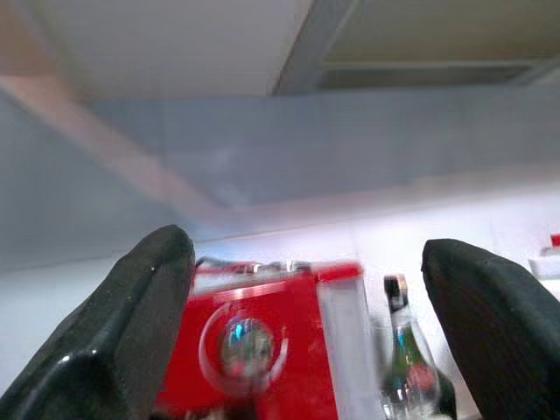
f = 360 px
depth at the red machine located at [262, 337]:
12.2 inches
the surface at [396, 306] depth from viewpoint:
19.5 inches
the surface at [156, 138] distance to camera:
21.4 inches
depth reading for the surface at [263, 278]:
13.6 inches
